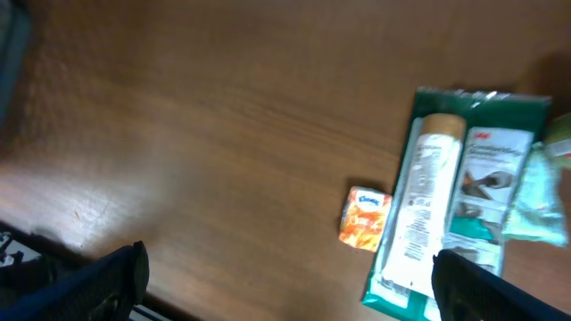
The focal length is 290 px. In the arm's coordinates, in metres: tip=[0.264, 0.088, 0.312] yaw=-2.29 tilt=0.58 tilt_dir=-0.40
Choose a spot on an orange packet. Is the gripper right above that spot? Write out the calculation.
Orange packet: at (368, 206)
Spot straight below the gripper: (330, 212)
Gap right in the picture ≈ 0.049 m
Gap up in the picture ≈ 0.009 m
Picture right, in the arm's axes = (cos(yaw), sin(yaw)) = (cos(-2.29), sin(-2.29)) = (-0.659, -0.752)
Picture up, in the arm's axes = (-sin(yaw), cos(yaw)) = (0.752, -0.659)
Move = gap right · picture right + gap up · picture up = 0.049 · (-0.659, -0.752) + 0.009 · (0.752, -0.659) = (-0.026, -0.043) m
New position = tip + move = (0.264, 0.088) + (-0.026, -0.043) = (0.238, 0.045) m
Distance to move = √((-0.026)² + (-0.043)²) = 0.050 m
Lined up (within 0.02 m)? 0.050 ≥ 0.02, so no
